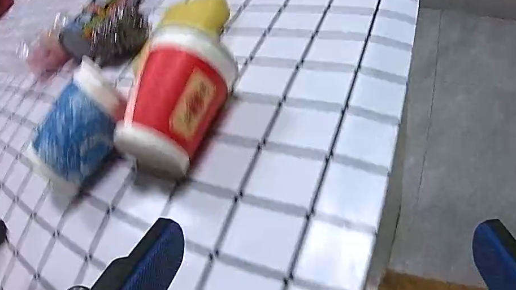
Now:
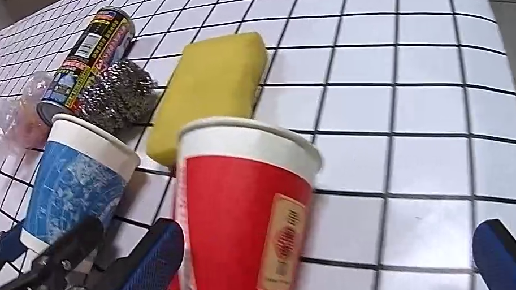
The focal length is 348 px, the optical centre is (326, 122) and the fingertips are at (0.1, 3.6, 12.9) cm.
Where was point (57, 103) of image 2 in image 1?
[76, 32]
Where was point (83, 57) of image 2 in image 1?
[101, 4]
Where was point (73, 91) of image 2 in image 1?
[88, 26]
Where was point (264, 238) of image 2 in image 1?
[180, 93]
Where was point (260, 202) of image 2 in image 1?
[184, 74]
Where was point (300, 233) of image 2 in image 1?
[208, 106]
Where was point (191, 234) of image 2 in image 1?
[139, 91]
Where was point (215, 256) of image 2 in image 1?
[148, 100]
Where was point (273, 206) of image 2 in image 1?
[191, 75]
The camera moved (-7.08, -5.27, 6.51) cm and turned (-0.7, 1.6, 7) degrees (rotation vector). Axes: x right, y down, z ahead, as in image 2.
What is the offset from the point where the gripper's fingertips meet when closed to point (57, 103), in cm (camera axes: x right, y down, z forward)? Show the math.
Same point in image 1: (76, 32)
Lens distortion: too large to triangulate
Estimated depth ≈ 22.4 cm
Right of the camera ≈ -22.2 cm
Down from the camera ≈ -1.6 cm
Offset = (right, down, depth) − fingertips = (-22.2, -1.6, 22.4) − (0.1, 3.6, 12.9) = (-22.3, -5.2, 9.5) cm
Between the fingers? no
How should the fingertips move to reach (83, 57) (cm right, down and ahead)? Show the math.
Same point in image 1: (101, 4)
Lens distortion: too large to triangulate
Estimated depth ≈ 25.4 cm
Right of the camera ≈ -21.9 cm
Down from the camera ≈ -5.8 cm
Offset = (right, down, depth) − fingertips = (-21.9, -5.8, 25.4) − (0.1, 3.6, 12.9) = (-22.0, -9.4, 12.5) cm
Between the fingers? no
